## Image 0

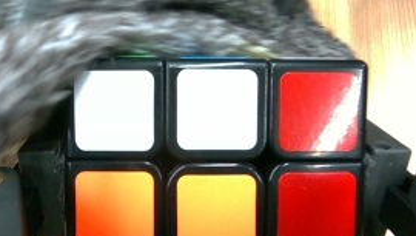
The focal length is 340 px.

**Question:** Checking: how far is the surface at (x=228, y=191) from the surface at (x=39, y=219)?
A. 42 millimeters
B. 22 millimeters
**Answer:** A

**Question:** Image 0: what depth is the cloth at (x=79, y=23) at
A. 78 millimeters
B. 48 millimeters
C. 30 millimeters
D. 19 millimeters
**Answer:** A

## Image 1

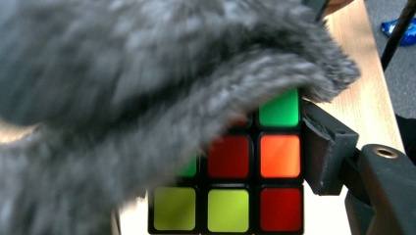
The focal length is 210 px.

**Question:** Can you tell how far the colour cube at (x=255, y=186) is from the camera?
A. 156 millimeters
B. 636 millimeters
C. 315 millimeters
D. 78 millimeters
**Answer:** D

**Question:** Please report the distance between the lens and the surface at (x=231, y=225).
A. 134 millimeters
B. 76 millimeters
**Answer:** B

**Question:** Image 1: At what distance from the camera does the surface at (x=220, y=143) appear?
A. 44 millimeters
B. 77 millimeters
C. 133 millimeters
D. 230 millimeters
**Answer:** B

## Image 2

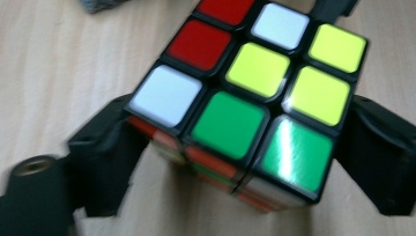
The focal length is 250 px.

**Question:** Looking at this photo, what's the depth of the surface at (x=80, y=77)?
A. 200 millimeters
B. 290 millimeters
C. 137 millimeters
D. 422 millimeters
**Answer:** C

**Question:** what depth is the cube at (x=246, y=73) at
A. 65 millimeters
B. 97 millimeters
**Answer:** A

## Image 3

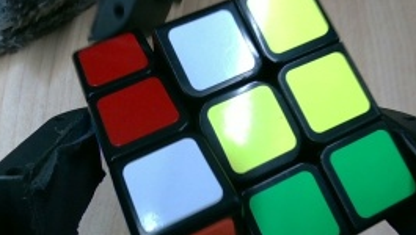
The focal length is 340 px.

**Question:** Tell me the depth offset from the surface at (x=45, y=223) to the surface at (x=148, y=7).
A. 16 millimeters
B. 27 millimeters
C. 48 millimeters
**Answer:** B

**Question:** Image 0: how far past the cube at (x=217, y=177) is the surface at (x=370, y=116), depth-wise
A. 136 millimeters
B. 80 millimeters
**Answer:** A

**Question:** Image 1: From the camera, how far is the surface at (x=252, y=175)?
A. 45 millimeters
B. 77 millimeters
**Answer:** B

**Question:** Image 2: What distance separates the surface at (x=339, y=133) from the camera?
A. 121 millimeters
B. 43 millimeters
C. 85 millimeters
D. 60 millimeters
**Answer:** D

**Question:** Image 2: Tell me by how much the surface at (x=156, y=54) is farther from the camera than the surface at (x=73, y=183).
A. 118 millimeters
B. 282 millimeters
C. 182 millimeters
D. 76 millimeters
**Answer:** D

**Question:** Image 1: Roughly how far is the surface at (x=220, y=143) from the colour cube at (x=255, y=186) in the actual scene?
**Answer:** 20 millimeters.

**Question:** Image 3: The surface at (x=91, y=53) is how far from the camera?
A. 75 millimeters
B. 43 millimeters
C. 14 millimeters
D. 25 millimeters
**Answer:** A

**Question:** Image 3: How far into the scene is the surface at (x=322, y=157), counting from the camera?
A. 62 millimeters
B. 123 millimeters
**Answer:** A

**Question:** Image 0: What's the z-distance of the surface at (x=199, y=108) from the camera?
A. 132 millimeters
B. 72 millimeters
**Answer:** B

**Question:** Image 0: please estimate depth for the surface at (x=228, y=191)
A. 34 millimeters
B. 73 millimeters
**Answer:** B

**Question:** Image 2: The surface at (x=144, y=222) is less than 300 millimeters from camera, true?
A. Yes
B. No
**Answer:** A

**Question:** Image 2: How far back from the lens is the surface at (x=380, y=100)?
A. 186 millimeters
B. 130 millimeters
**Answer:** B

